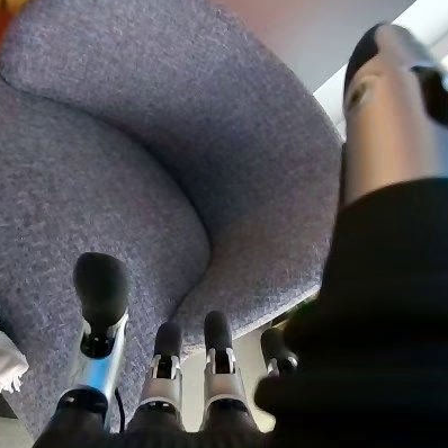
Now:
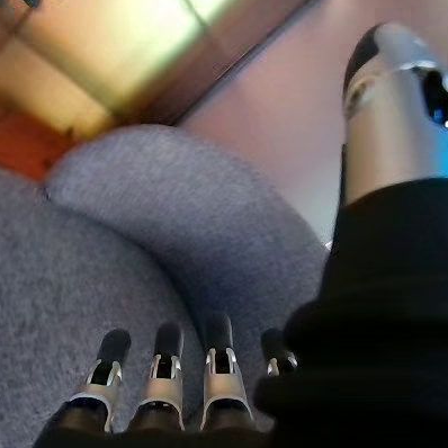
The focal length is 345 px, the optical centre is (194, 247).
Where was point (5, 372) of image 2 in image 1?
[26, 259]
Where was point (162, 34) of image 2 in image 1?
out of view
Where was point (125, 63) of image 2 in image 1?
out of view
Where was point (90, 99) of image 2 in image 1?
out of view
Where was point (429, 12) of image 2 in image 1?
out of view
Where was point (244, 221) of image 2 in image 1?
[225, 80]
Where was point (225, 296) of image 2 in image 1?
[215, 166]
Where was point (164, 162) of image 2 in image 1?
[127, 17]
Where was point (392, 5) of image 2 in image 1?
out of view
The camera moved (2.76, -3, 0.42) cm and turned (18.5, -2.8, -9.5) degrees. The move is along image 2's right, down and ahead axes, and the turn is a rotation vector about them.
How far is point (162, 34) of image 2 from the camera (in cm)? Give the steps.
Match in image 1: out of view, so can't triangulate
Estimated depth ≈ 109.5 cm
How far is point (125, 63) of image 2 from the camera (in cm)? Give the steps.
Match in image 1: out of view, so can't triangulate
Estimated depth ≈ 111.0 cm
